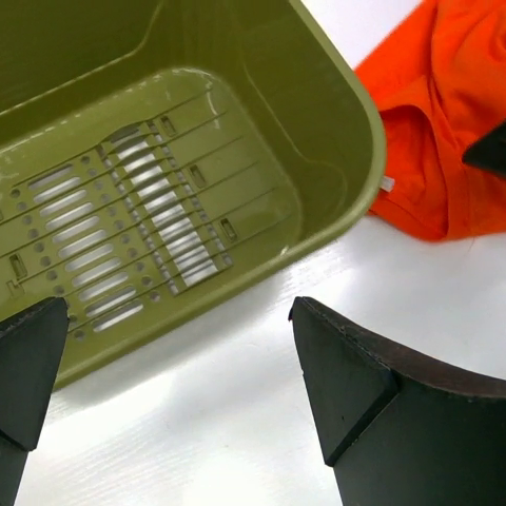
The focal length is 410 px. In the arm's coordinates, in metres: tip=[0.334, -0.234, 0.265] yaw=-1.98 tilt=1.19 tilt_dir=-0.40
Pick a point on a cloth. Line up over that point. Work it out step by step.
Cloth: at (448, 76)
Spot straight below the gripper: (195, 355)
Offset right in the picture ≈ 0.255 m
Offset up in the picture ≈ 0.265 m
Picture right, in the arm's axes = (cos(yaw), sin(yaw)) = (cos(-1.98), sin(-1.98)) = (-0.398, -0.917)
Picture up, in the arm's axes = (-sin(yaw), cos(yaw)) = (0.917, -0.398)
Move = offset right × picture right + offset up × picture up = 0.255 × (-0.398, -0.917) + 0.265 × (0.917, -0.398) = (0.142, -0.339) m
New position = tip + move = (0.334, -0.234) + (0.142, -0.339) = (0.476, -0.573) m
Distance to move = √(0.142² + (-0.339)²) = 0.368 m
Lined up to begin with (within 0.02 m)? 0.368 ≥ 0.02, so no
